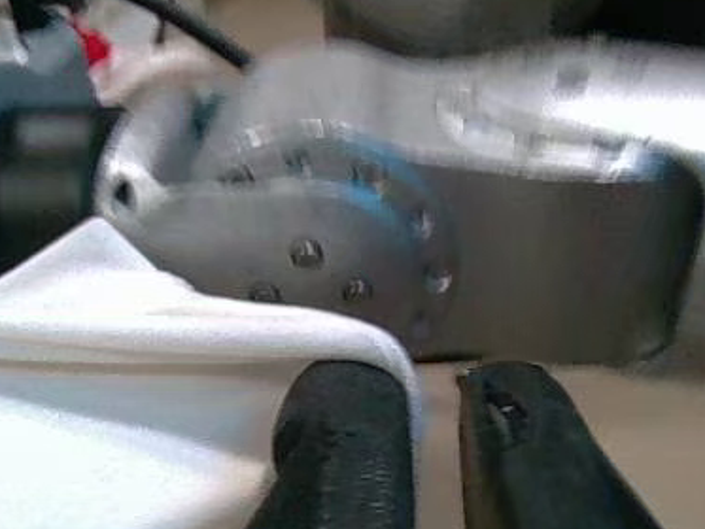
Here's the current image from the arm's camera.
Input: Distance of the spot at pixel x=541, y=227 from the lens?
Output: About 13.2 cm.
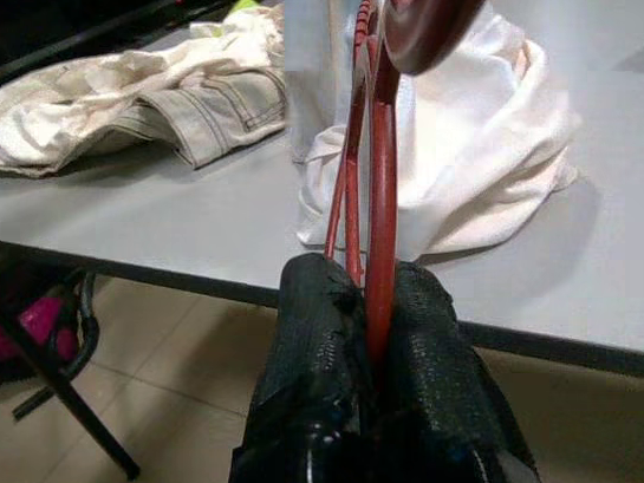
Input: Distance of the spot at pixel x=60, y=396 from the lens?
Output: About 82.9 cm.
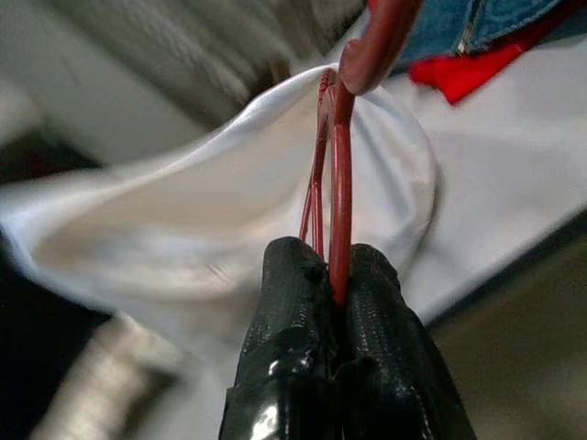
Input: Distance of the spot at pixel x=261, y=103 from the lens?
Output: About 21.3 cm.
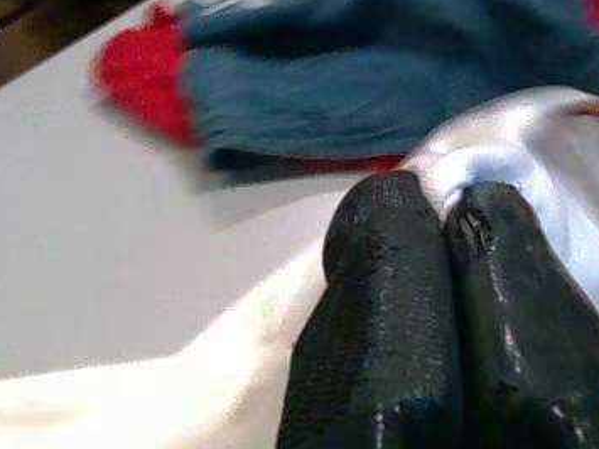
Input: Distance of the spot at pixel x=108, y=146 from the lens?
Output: About 57.5 cm.
